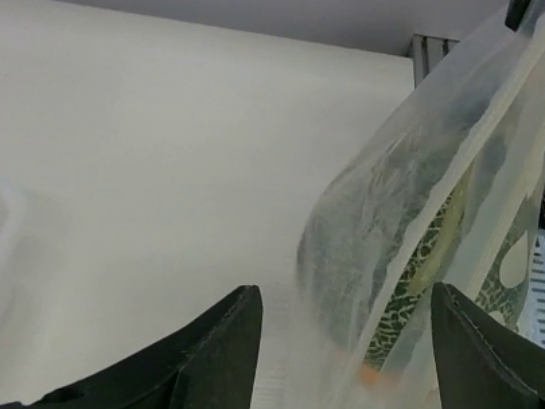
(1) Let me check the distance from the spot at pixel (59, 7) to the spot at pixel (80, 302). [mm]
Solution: around 423 mm
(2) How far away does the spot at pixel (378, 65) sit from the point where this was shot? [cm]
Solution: around 66.8 cm
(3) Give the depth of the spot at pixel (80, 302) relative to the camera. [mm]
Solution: around 440 mm
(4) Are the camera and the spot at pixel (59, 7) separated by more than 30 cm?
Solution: yes
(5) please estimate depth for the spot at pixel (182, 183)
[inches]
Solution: around 20.7 in
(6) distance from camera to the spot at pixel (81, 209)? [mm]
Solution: around 499 mm
